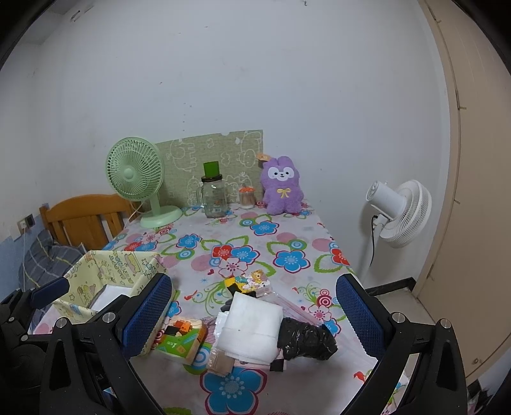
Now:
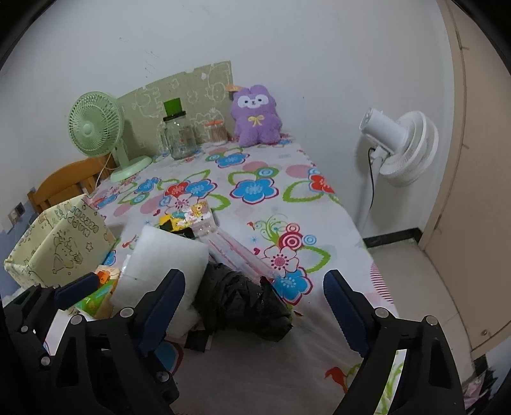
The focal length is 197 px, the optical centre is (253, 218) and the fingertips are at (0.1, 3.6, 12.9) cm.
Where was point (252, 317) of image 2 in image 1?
[319, 347]
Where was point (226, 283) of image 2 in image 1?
[302, 329]
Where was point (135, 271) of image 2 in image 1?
[237, 325]
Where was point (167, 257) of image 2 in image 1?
[260, 315]
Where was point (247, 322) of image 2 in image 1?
[313, 351]
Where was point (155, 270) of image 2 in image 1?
[253, 324]
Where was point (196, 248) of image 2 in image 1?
[277, 309]
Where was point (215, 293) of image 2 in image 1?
[294, 336]
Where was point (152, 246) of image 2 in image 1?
[247, 309]
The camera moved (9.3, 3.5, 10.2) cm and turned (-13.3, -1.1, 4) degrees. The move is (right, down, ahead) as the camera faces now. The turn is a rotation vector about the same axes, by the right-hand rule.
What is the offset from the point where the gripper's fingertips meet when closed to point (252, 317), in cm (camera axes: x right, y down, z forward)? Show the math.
In image 1: (319, 347)
Lens distortion: too large to triangulate
Estimated depth ≈ 11.8 cm
Right of the camera ≈ -0.1 cm
Down from the camera ≈ 6.5 cm
Offset = (right, down, depth) - fingertips = (-0.1, 6.5, 11.8) - (0.1, 3.6, 12.9) = (-0.2, 2.9, -1.1) cm
Is that point where the fingertips would close? no
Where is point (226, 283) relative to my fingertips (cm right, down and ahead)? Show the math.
In image 1: (302, 329)
Lens distortion: too large to triangulate
Estimated depth ≈ 13.6 cm
Right of the camera ≈ -2.0 cm
Down from the camera ≈ 4.7 cm
Offset = (right, down, depth) - fingertips = (-2.0, 4.7, 13.6) - (0.1, 3.6, 12.9) = (-2.1, 1.1, 0.7) cm
Is that point where the fingertips would close? maybe
